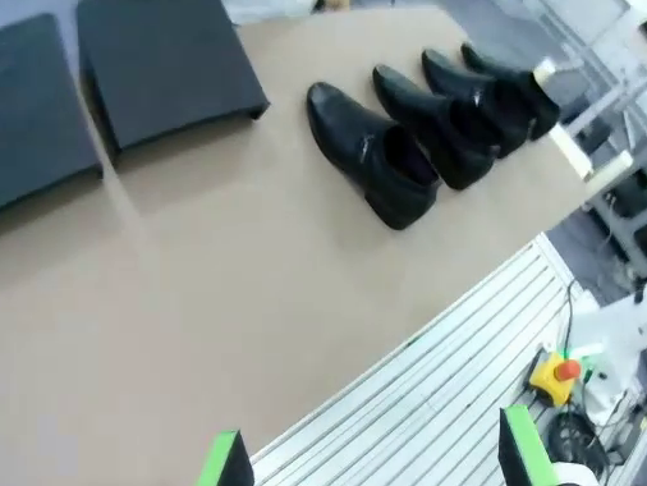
[INFO] true width of the shoe at (362, 143): 10.3 centimeters
